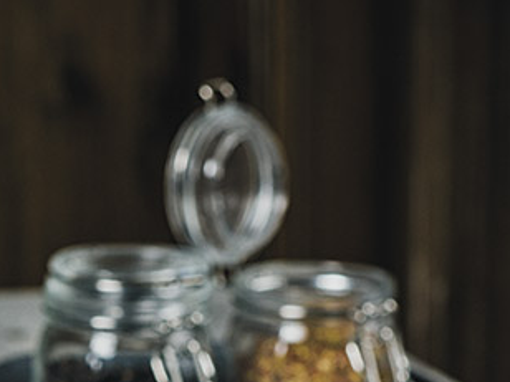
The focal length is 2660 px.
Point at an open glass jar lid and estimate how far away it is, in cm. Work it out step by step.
Position in the image: (226, 179)
Opposite edges: (221, 80), (229, 267)
Size in the image = sqrt((229 - 221)^2 + (267 - 80)^2) = 187 px
True size ≈ 8.3 cm
Distance = focal length * true size / size in the image = 2660 * 8.3 / 187 = 118.1 cm
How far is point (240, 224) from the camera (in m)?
1.185
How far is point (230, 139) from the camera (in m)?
1.172
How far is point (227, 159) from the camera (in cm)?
117.1
